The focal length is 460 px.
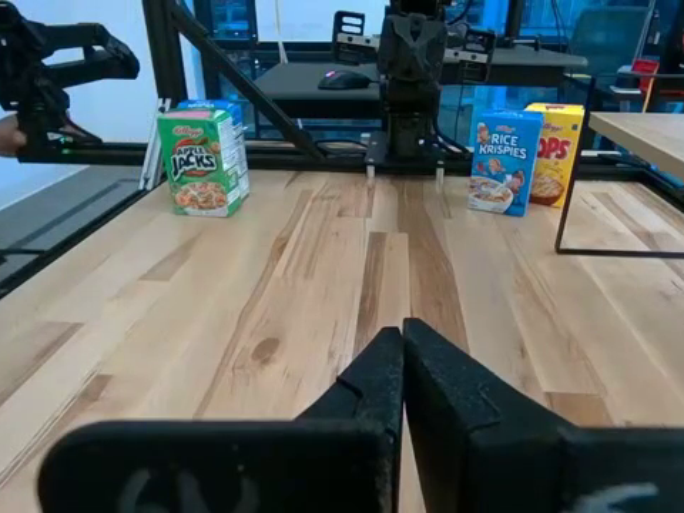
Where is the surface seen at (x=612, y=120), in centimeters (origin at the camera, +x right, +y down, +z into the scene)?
(23.7, -11.9, 39.0)

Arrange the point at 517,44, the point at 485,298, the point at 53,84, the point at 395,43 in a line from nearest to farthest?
the point at 485,298 → the point at 395,43 → the point at 53,84 → the point at 517,44

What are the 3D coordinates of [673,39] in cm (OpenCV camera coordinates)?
(141.0, -92.5, 187.5)

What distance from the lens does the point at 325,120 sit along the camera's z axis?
3.543 feet

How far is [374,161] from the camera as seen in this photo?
2.333ft

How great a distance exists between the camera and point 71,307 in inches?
16.01

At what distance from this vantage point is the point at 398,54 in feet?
1.610

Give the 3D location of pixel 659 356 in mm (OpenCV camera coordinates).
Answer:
(242, 77, 338)

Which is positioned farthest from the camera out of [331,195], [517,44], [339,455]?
[517,44]

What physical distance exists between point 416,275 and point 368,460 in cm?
42.2

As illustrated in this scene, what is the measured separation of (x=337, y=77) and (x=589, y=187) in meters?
0.665

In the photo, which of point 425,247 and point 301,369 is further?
point 425,247

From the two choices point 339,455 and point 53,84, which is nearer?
point 339,455

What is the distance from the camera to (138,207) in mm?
612

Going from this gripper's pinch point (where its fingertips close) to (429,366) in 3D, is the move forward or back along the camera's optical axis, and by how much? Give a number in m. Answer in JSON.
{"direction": "back", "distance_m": 0.031}

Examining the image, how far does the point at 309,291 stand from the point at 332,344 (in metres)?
0.080

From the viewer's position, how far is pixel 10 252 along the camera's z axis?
0.447 m

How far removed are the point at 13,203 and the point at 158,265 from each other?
2844 millimetres

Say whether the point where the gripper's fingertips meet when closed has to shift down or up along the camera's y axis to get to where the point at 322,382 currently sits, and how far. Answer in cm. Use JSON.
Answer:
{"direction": "down", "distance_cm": 7.0}

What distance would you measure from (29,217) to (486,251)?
9.222ft

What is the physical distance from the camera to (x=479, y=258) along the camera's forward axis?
18.86 inches

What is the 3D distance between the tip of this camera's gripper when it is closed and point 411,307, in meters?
0.299

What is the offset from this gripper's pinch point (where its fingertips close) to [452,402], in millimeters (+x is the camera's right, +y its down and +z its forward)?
(0, 3, -44)

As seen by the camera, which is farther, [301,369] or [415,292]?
[415,292]

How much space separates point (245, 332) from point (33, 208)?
2.873 meters

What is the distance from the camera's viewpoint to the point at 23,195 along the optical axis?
9.126 ft

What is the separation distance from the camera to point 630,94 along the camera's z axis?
2039mm
